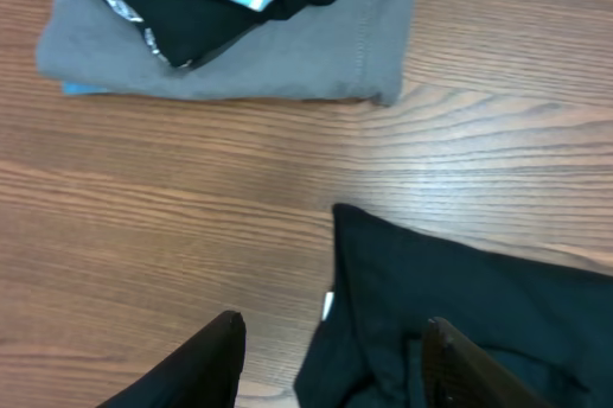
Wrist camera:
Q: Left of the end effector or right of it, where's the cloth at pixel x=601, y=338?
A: right
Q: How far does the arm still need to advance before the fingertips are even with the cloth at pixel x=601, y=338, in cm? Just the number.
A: 16.1
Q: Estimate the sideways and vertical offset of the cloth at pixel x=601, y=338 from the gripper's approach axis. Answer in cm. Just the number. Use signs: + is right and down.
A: (22.1, 17.3)
